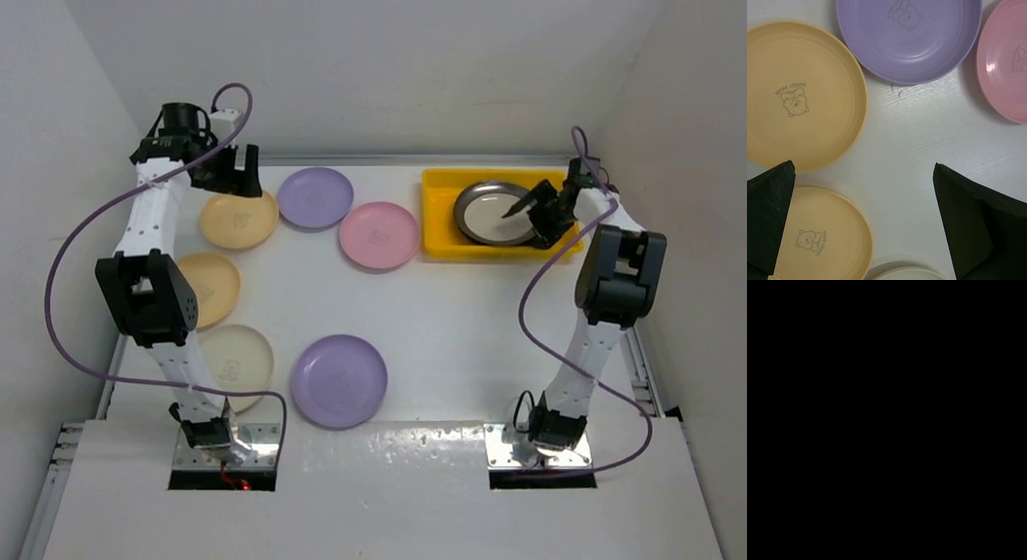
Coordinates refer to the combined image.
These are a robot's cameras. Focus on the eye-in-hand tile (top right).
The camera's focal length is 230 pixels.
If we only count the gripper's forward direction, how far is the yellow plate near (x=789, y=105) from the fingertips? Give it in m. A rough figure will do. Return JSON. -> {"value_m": 0.16}
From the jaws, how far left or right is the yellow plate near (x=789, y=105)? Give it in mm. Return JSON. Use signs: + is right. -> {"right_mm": -113}
